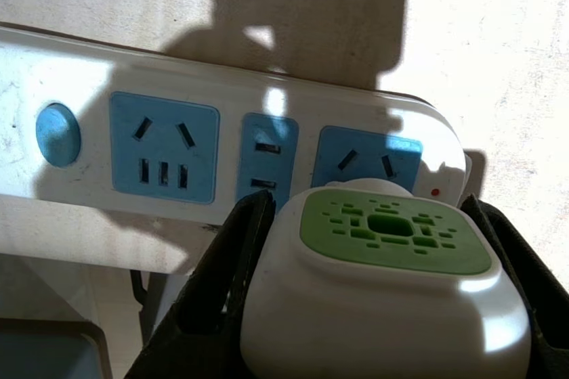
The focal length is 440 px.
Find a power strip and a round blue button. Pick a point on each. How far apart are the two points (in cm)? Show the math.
Power strip: pixel (99, 126), depth ≈ 12.5 cm
Round blue button: pixel (57, 129), depth ≈ 12.6 cm
Difference in the image plane ≈ 1.2 cm
Depth difference = 12.6 − 12.5 = 0.1 cm
Total distance = √(difference in the image plane² + depth difference²) = √(1.2² + 0.1²) = 1.2 cm
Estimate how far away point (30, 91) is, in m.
0.121
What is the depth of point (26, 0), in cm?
12.5
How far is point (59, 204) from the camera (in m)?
0.150
